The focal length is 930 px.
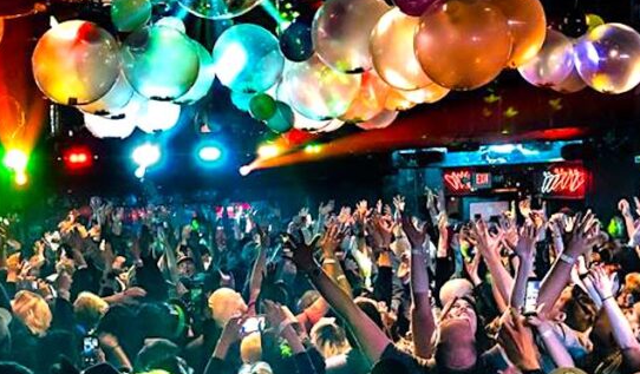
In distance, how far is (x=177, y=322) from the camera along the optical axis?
5039 mm

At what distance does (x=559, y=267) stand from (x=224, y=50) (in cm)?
231

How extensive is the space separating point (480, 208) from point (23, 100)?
8.88 metres

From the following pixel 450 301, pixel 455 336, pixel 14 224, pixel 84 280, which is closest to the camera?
pixel 455 336

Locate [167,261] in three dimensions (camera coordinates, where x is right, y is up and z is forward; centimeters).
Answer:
(-134, -65, 812)

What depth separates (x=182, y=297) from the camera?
6.44 metres

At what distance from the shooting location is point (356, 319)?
135 inches

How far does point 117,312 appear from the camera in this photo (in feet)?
14.3

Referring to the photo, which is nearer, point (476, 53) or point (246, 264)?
point (476, 53)

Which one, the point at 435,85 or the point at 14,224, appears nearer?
the point at 435,85

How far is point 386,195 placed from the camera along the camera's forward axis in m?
20.9

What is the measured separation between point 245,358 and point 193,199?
21.0 metres

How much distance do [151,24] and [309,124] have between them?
1.36 m

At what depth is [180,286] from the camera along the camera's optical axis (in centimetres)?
707

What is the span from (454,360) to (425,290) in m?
0.53

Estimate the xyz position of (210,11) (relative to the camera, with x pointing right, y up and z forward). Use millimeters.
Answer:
(-515, 830, 4352)

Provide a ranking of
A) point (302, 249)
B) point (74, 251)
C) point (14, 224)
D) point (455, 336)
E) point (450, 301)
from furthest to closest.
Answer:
point (14, 224), point (74, 251), point (450, 301), point (302, 249), point (455, 336)

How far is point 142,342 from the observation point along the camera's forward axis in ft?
14.3

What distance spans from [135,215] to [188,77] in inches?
731

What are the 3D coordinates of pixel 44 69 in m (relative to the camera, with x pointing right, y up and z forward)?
(-1.23, 0.53, 4.11)

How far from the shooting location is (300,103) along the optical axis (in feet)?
16.4

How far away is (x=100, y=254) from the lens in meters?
8.80
